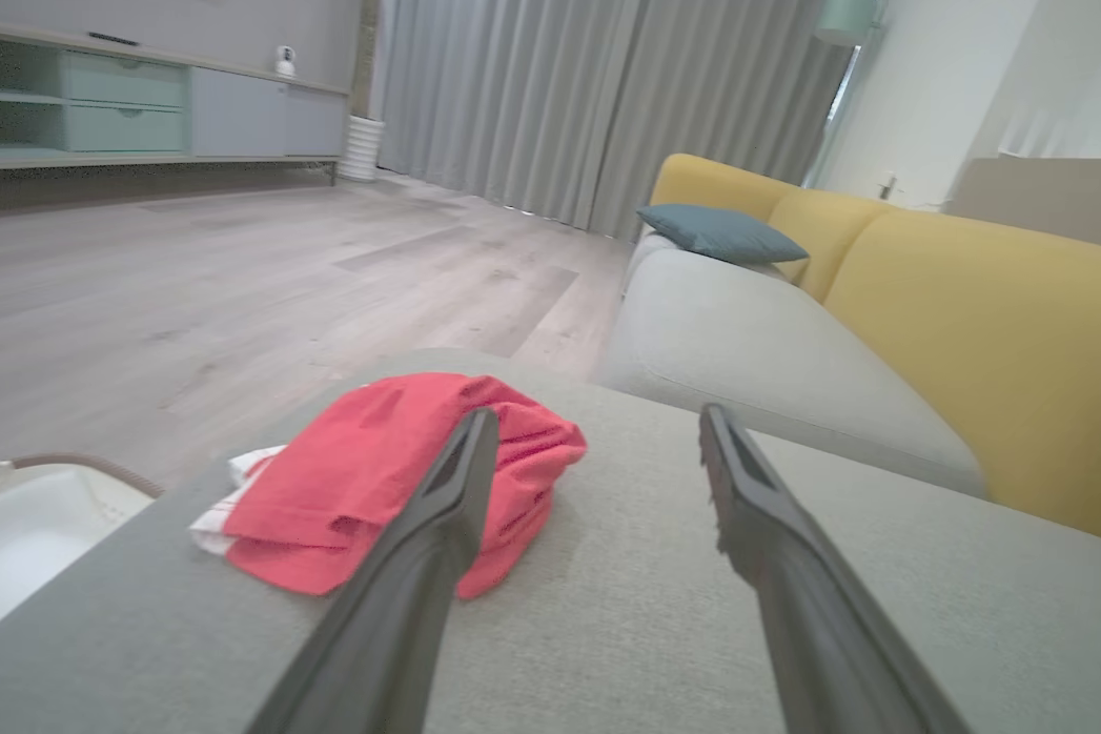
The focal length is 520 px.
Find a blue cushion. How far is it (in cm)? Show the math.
Position in the image: (720, 232)
Endpoints: (638, 210), (808, 258)
Size in the image = sqrt((808 - 638)^2 + (258 - 210)^2) = 177 px
Real size: about 64.5 cm
Depth = focal length * real size / size in the image = 520 * 64.5 / 177 = 189.5 cm
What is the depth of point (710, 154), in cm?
349.7
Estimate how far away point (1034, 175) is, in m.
1.323
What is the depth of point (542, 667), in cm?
23.7
